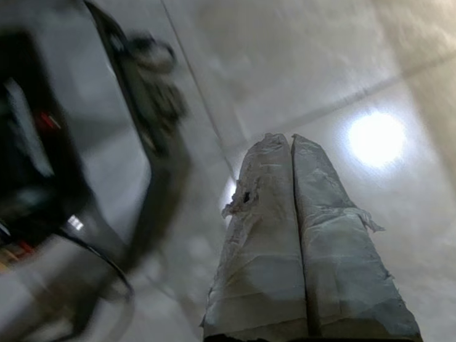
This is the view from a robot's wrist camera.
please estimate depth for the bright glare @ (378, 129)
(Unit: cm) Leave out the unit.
66.7

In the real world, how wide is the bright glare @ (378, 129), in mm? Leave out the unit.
91

